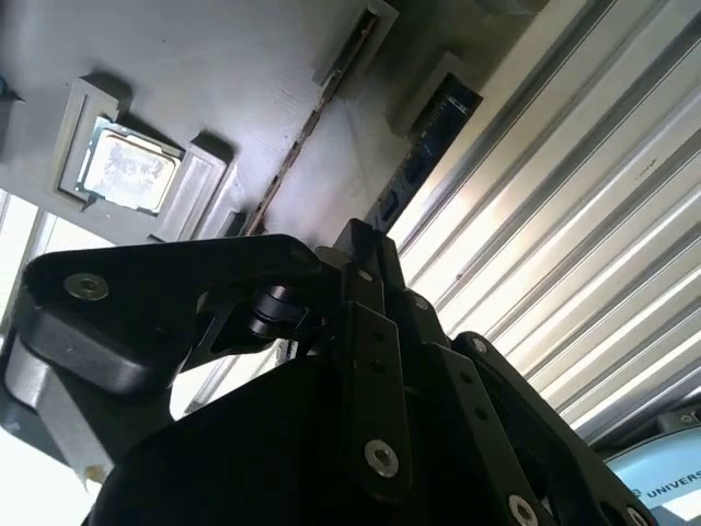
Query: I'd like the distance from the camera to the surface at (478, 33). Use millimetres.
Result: About 171 millimetres.
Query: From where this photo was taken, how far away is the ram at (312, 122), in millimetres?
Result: About 180 millimetres.
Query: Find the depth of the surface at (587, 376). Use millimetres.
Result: About 266 millimetres.
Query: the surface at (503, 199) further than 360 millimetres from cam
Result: No.
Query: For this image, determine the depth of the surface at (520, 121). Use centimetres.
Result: About 19.0 centimetres.
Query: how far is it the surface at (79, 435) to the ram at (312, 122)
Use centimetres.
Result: About 14.6 centimetres.
